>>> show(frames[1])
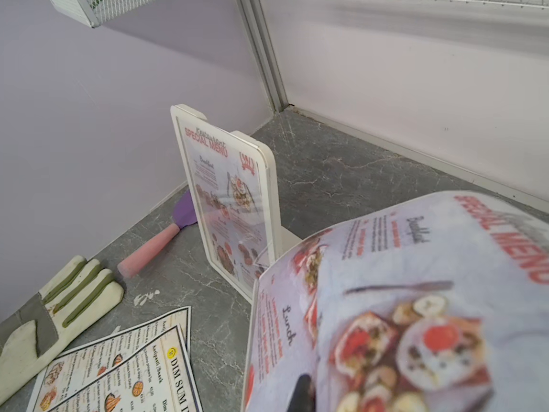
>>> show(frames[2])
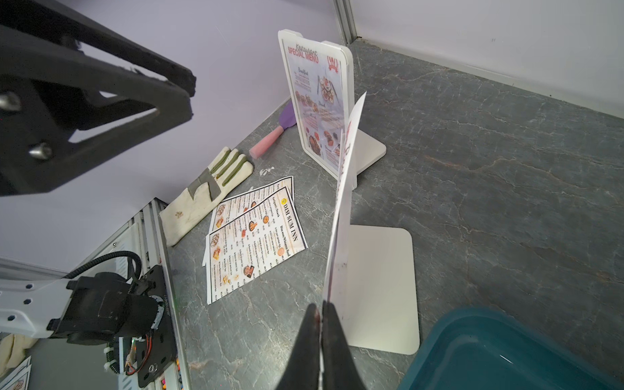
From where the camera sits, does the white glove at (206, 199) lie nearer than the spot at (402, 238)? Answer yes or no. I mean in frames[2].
No
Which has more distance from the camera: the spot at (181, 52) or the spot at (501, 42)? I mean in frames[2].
The spot at (181, 52)
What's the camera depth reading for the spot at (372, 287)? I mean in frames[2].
31.8cm
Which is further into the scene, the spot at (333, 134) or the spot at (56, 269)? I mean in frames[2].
The spot at (56, 269)
